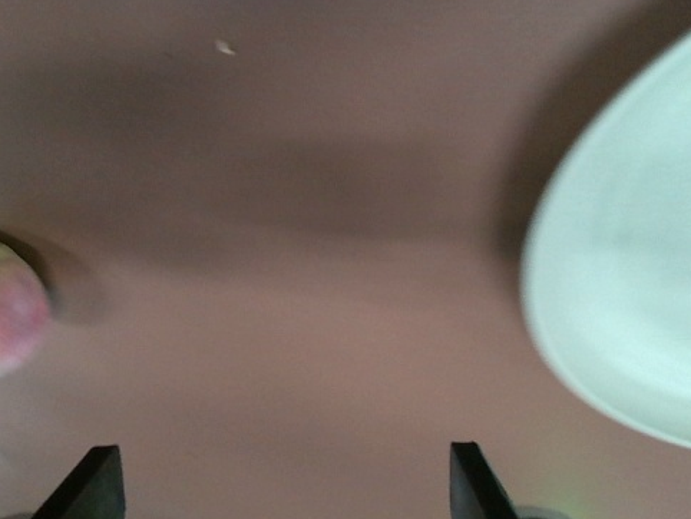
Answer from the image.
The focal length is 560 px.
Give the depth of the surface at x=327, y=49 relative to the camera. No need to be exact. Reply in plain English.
The range from the camera to the surface at x=327, y=49 is 193 mm.
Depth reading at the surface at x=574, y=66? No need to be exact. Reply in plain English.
The range from the camera to the surface at x=574, y=66 is 179 mm.
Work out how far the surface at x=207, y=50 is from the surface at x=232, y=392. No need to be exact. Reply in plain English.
As the crow flies, the surface at x=207, y=50 to the surface at x=232, y=392 is 227 mm.
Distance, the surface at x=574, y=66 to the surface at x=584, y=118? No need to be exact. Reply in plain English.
The direct distance between the surface at x=574, y=66 and the surface at x=584, y=118 works out to 19 mm.
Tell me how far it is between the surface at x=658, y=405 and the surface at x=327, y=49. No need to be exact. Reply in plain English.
Taking depth into account, the surface at x=658, y=405 and the surface at x=327, y=49 are 205 mm apart.
